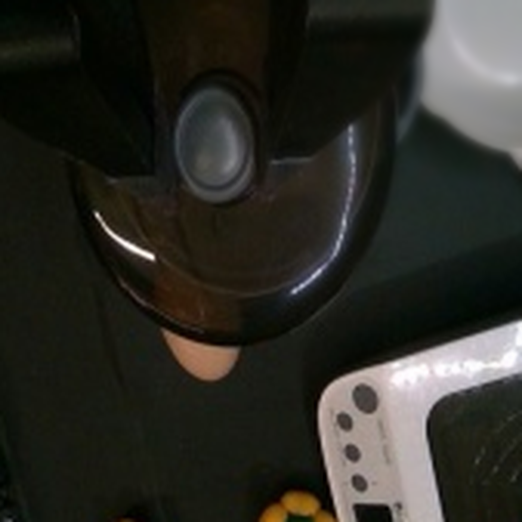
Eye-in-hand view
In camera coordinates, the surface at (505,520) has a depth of 256 mm.
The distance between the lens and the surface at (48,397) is 308 mm.
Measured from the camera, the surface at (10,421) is 316 mm away.
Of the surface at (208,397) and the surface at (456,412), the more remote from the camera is the surface at (208,397).
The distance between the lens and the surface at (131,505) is 318 mm.
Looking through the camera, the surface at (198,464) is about 304 mm away.
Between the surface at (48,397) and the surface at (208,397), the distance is 109 mm.
